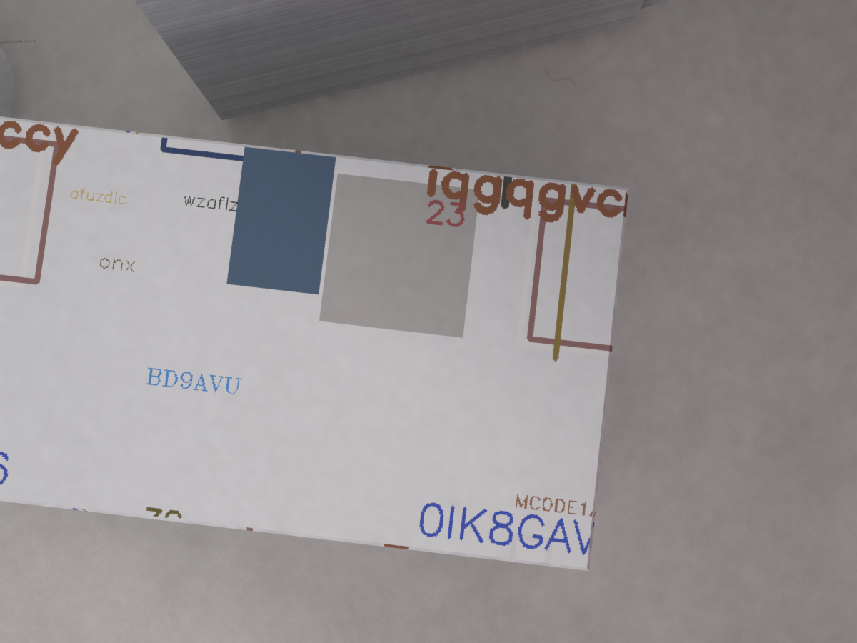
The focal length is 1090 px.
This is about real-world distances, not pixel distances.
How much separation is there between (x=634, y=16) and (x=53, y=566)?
0.26 metres

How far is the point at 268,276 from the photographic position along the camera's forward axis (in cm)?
27.0

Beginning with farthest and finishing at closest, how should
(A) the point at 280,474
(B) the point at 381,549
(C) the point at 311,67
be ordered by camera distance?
(B) the point at 381,549 → (C) the point at 311,67 → (A) the point at 280,474

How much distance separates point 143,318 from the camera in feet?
0.89

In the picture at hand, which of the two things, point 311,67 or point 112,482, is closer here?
point 112,482

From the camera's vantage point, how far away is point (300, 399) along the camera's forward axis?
0.27 m

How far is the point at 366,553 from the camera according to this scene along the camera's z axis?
35.5cm

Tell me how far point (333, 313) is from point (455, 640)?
0.14 m

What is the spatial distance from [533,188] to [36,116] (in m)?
0.19

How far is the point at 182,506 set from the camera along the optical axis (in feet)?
0.87

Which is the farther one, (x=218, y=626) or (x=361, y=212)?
(x=218, y=626)

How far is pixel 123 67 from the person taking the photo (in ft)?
1.21

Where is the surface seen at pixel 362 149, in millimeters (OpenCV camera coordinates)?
(-22, -57, 366)

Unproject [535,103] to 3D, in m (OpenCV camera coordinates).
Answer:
(0.036, -0.073, 0.367)

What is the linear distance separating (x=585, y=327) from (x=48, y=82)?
0.691 ft

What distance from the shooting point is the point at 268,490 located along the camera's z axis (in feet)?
0.87

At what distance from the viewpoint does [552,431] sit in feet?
0.88

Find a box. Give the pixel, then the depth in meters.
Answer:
(305, 341), 0.269 meters
